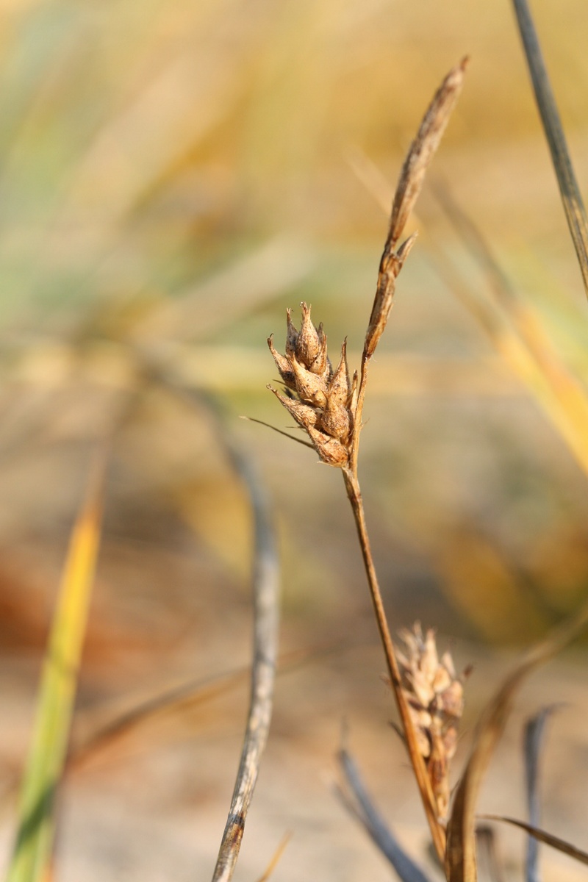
Seen from the camera, the spiky seed pod seen at (x=432, y=706) lies at a depth of 6 inches.
Comparing the surface at (x=259, y=708) with the surface at (x=352, y=414), the object at greater depth is the surface at (x=259, y=708).
In camera coordinates, the surface at (x=345, y=384) has a depth of 5 inches.
From the viewpoint of this photo, the plant stem seen at (x=392, y=664) is 5 inches away.
The distance between the lens and the pointed bract seen at (x=306, y=339) is 5 inches.
From the lens, the surface at (x=313, y=371) is about 5 inches away.
The estimated distance from the plant stem seen at (x=392, y=664) to the pointed bract seen at (x=306, y=339) is 2 inches.
